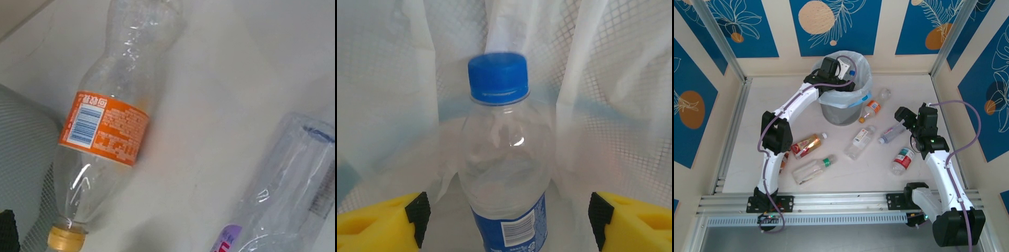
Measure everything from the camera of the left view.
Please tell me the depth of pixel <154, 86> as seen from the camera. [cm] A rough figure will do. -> 35 cm.
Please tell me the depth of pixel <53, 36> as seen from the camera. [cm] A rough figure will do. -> 49 cm.
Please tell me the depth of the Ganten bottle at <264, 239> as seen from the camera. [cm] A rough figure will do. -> 22 cm.
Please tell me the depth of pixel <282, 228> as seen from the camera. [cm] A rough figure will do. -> 22 cm.
